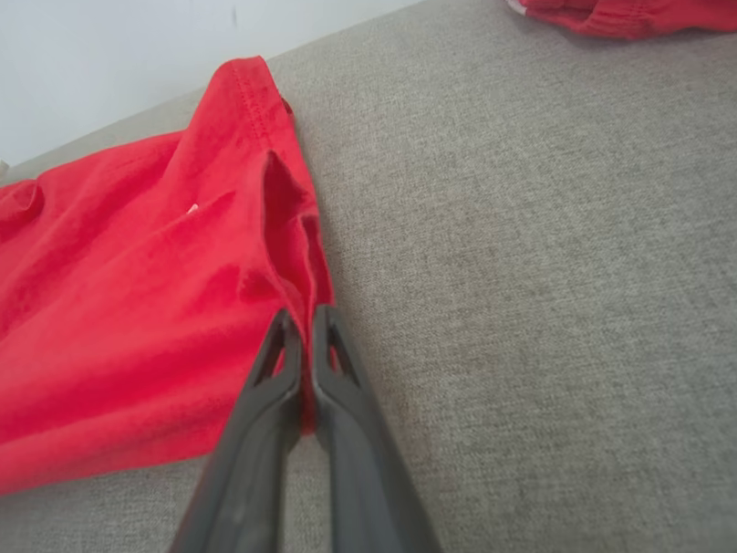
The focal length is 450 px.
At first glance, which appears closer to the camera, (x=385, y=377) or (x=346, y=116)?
(x=385, y=377)

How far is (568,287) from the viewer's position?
0.428 feet

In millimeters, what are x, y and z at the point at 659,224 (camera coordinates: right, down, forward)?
(82, -15, 134)

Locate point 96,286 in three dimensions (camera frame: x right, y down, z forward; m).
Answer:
(-0.108, 0.004, 0.167)

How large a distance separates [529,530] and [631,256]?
77mm

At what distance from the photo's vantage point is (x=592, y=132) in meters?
0.162

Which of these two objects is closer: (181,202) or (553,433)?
(553,433)

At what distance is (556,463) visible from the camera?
4.17 inches

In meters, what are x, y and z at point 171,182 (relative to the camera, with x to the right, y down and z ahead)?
(-0.093, -0.044, 0.203)

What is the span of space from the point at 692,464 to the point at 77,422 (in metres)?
0.166

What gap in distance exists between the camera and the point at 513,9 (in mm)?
233

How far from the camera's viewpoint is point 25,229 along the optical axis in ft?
0.741

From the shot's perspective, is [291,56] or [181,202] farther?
[291,56]

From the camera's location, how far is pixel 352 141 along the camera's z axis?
7.81 inches

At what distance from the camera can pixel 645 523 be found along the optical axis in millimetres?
97

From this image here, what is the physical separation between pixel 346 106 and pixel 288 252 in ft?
0.343

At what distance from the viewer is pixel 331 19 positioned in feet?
1.285

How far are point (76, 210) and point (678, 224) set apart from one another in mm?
242

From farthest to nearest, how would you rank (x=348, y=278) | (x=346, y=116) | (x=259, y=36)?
1. (x=259, y=36)
2. (x=346, y=116)
3. (x=348, y=278)

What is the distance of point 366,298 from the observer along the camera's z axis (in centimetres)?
14.6

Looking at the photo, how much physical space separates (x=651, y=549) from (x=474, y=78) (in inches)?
7.08

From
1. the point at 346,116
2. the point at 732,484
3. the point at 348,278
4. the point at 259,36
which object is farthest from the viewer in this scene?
the point at 259,36

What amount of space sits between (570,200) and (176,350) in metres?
0.133
